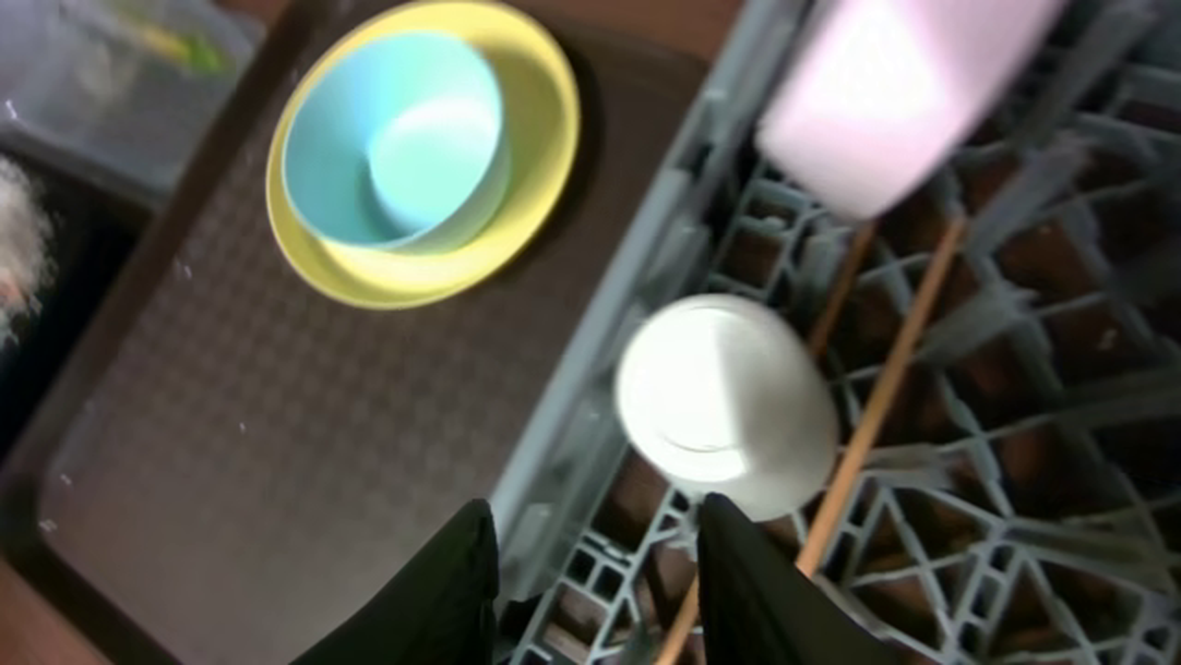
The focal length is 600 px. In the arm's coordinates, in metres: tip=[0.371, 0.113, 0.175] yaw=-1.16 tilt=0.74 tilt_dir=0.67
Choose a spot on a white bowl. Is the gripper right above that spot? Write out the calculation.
White bowl: pixel (727, 414)
Where the gripper would land: (677, 520)
Offset right in the picture ~ 0.023 m
Offset up in the picture ~ 0.031 m
Picture right, in the arm's axes = (cos(yaw), sin(yaw)) = (cos(-1.16), sin(-1.16)) = (0.399, -0.917)
Picture up, in the arm's axes = (-sin(yaw), cos(yaw)) = (0.917, 0.399)
Move = offset right * picture right + offset up * picture up = 0.023 * (0.399, -0.917) + 0.031 * (0.917, 0.399) = (0.038, -0.009) m
Target = tip + move = (0.371, 0.113) + (0.038, -0.009) = (0.409, 0.104) m
Length of the move = sqrt(0.038**2 + (-0.009)**2) = 0.039 m
Lined up (within 0.02 m)? 0.039 >= 0.02, so no
